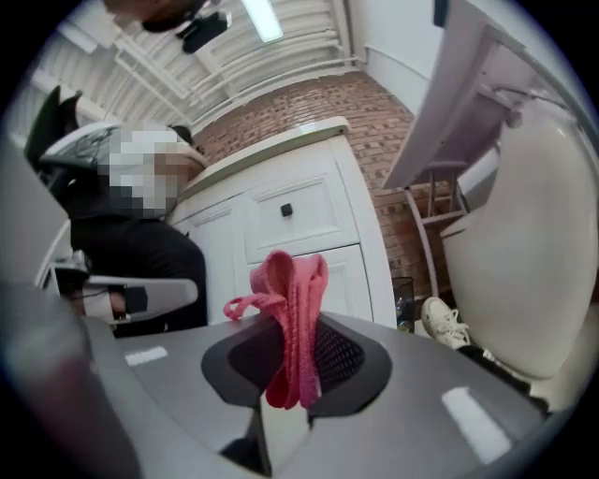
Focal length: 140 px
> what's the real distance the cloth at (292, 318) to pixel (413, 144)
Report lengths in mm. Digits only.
625
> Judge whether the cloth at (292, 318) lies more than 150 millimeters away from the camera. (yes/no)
No
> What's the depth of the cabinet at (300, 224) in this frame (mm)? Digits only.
343
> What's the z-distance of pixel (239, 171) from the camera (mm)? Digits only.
431
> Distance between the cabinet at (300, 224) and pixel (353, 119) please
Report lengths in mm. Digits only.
1166
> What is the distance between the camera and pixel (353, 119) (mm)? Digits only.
893
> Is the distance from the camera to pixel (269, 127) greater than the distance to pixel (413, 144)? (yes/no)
Yes
